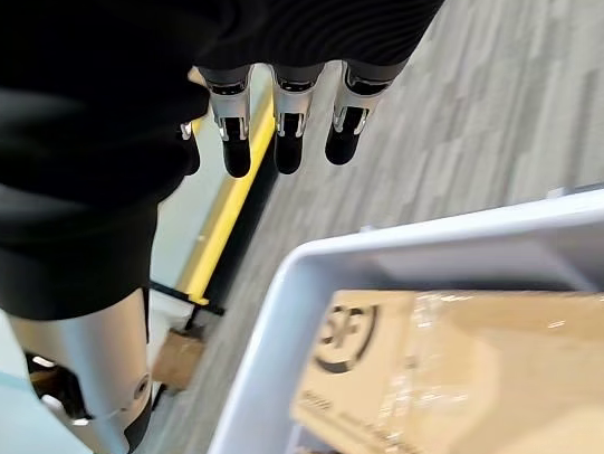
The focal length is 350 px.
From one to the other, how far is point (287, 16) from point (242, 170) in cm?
11.2

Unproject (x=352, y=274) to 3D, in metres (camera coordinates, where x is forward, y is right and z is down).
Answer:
(0.320, 0.045, 0.043)

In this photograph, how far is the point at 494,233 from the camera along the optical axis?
0.189m

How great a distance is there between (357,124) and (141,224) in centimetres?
11.4

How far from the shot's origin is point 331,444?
0.253m

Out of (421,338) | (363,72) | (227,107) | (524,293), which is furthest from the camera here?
(421,338)

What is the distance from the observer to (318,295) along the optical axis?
0.344 metres

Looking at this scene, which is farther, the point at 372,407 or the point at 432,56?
the point at 432,56

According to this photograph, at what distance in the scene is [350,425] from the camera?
0.810 feet

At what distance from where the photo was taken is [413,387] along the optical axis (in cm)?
22.0

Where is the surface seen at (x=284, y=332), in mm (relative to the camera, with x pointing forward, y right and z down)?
(335, -17, 101)

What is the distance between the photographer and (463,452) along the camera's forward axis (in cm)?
18.2

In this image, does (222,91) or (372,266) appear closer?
(222,91)

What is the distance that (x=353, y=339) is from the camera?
0.277 metres

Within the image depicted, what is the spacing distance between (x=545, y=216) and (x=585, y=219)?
0.050 ft

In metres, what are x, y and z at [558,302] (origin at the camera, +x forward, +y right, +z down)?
(0.179, 0.122, 0.036)

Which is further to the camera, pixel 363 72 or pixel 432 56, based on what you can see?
pixel 432 56

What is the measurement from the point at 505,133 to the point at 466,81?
223 millimetres

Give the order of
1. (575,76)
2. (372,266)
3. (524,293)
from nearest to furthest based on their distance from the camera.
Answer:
(524,293) → (372,266) → (575,76)

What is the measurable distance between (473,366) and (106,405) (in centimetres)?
18.6

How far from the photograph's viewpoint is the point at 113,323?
0.064 meters

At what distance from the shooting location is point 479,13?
3.149 feet

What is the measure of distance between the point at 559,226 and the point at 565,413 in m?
0.079
